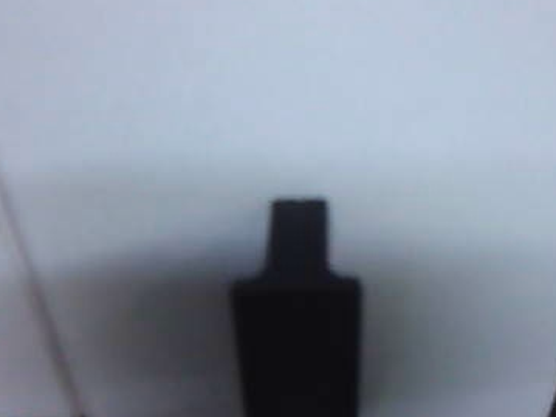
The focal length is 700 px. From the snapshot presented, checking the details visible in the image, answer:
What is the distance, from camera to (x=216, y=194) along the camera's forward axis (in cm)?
6.6

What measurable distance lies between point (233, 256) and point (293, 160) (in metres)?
0.013

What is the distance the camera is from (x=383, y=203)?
0.066 metres

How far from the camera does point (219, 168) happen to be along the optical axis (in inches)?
2.50

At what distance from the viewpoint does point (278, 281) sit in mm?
61

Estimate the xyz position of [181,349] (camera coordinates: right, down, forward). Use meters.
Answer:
(-0.011, 0.016, 0.081)

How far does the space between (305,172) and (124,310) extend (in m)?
0.026

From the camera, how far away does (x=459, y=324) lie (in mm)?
78

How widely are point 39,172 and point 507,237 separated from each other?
0.044 m

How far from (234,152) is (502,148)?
0.024m

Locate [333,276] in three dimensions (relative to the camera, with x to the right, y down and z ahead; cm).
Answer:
(0.5, 0.6, 6.2)

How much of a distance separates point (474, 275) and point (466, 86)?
0.078ft

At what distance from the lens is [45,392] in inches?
3.41

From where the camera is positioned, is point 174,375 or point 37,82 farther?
point 174,375

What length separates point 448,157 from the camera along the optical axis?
0.203 feet

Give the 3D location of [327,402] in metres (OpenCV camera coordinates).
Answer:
(0.005, 0.019, 0.071)

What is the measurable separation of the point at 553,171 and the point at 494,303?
0.74 inches

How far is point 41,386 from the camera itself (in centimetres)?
8.6

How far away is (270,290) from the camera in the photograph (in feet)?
0.200

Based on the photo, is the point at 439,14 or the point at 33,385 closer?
the point at 439,14

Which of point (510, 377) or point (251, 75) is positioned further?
point (510, 377)
